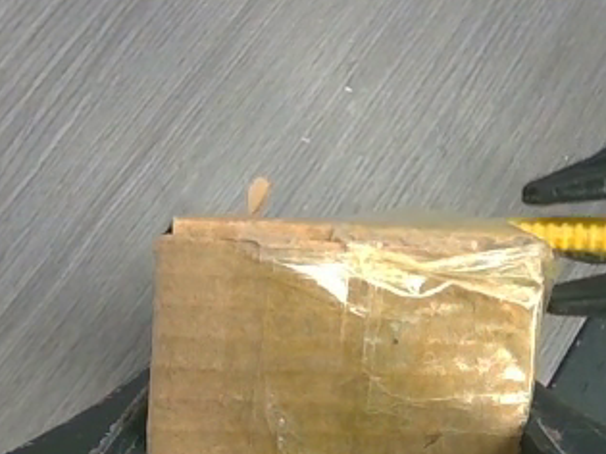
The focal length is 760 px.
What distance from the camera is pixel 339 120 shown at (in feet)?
1.22

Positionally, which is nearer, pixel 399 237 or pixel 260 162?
pixel 399 237

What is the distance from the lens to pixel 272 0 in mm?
374

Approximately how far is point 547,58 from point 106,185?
240mm

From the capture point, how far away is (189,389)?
0.312 feet

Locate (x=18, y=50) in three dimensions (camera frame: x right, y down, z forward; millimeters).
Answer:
(-124, -77, 342)

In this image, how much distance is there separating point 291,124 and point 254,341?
280mm

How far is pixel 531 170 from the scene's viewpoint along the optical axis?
39.5 centimetres

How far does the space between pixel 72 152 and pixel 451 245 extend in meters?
0.28

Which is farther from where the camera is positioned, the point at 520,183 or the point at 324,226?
the point at 520,183

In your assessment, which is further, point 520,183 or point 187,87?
point 520,183

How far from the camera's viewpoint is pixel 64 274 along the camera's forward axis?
0.33 metres

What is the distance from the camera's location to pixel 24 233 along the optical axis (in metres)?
0.33

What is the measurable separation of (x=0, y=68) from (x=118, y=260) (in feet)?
0.32

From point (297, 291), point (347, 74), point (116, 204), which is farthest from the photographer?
point (347, 74)

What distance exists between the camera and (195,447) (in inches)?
3.73

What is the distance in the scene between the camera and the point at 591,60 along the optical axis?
1.357 ft

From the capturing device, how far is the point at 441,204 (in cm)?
37.9

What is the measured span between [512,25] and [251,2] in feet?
0.46

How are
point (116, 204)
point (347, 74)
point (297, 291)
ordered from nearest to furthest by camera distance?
point (297, 291) < point (116, 204) < point (347, 74)

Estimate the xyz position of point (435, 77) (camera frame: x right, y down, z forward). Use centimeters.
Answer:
(6.9, -7.6, 38.9)

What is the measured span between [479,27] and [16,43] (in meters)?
0.23

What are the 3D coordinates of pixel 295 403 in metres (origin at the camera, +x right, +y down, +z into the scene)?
(-0.001, 0.022, 0.095)
